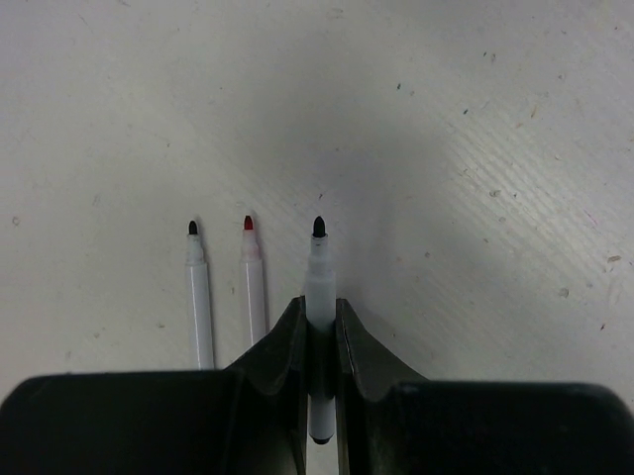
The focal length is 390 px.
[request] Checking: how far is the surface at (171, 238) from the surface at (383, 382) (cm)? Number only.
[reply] 12.1
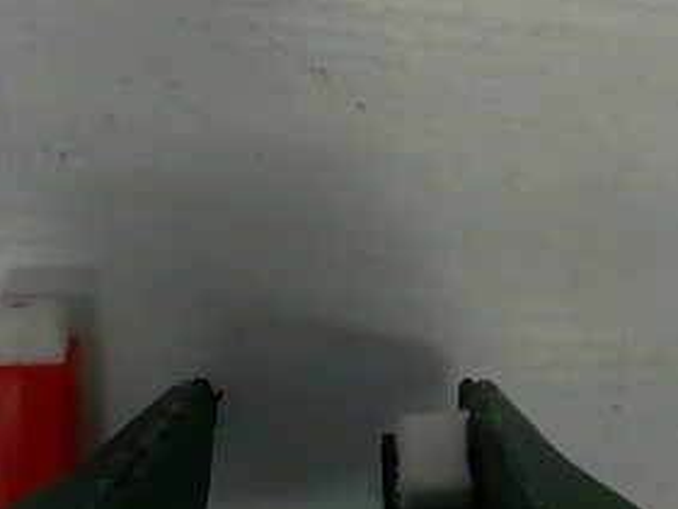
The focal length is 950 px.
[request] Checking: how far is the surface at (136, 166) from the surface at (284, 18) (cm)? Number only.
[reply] 3.1
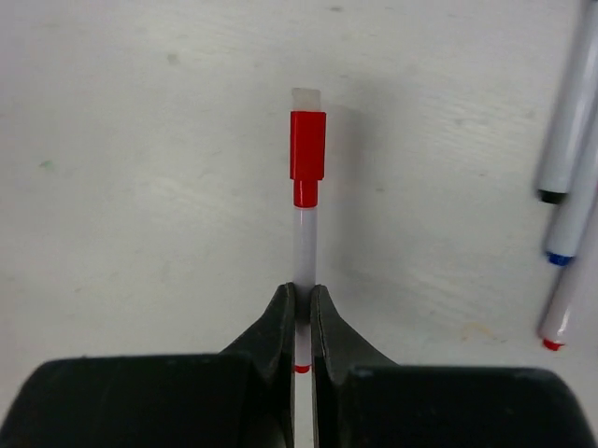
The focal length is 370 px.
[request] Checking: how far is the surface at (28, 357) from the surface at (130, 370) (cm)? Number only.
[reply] 24.8
